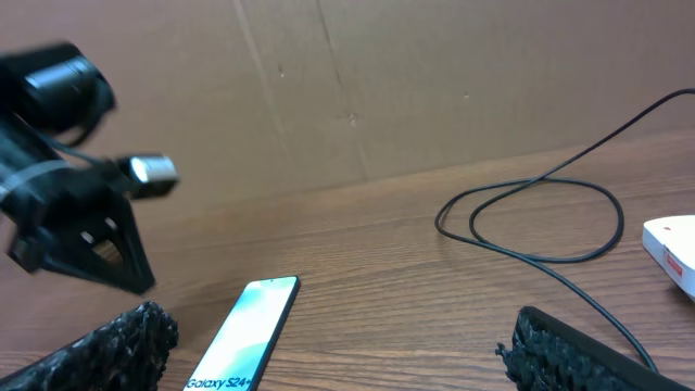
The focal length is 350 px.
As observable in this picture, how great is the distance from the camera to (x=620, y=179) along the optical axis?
422mm

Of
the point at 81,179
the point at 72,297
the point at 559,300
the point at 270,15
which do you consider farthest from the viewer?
the point at 72,297

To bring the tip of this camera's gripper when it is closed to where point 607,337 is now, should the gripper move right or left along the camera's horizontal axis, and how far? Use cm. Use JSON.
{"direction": "right", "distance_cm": 19.5}

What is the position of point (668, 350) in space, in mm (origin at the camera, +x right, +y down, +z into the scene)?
(219, 106, 237)

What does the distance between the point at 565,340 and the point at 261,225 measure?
0.583 m

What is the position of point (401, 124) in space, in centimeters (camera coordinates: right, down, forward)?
(9.4, -11.6, 58.5)

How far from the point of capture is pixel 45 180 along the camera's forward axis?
0.264 m

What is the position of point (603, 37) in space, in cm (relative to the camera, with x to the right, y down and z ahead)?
(34.9, -21.1, 47.0)

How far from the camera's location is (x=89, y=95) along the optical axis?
31.1 cm

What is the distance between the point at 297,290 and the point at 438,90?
0.366 metres

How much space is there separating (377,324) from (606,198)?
0.300 metres

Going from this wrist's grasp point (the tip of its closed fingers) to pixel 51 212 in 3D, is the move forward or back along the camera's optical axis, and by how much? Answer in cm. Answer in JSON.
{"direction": "forward", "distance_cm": 16.0}

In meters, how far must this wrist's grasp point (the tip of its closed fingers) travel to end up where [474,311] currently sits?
0.260

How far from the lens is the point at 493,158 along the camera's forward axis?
1.897ft

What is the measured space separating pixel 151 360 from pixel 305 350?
27.4cm

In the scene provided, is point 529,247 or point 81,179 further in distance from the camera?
point 529,247

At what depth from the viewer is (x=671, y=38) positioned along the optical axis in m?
0.455

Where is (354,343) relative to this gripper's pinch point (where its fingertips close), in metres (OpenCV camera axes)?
(0.009, 0.104, 0.231)

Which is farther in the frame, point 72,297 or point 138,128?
point 138,128

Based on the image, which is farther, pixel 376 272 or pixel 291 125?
pixel 291 125

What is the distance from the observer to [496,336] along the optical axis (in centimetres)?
28.7

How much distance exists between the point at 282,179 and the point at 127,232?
40.1 centimetres

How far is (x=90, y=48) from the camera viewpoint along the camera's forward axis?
644 mm

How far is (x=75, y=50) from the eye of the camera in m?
0.315

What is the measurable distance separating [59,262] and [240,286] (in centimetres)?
22.6

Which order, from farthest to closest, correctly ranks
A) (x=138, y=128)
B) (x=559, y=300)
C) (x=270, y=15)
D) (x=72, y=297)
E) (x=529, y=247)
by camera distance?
(x=138, y=128), (x=72, y=297), (x=270, y=15), (x=529, y=247), (x=559, y=300)

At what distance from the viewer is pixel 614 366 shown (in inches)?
2.46
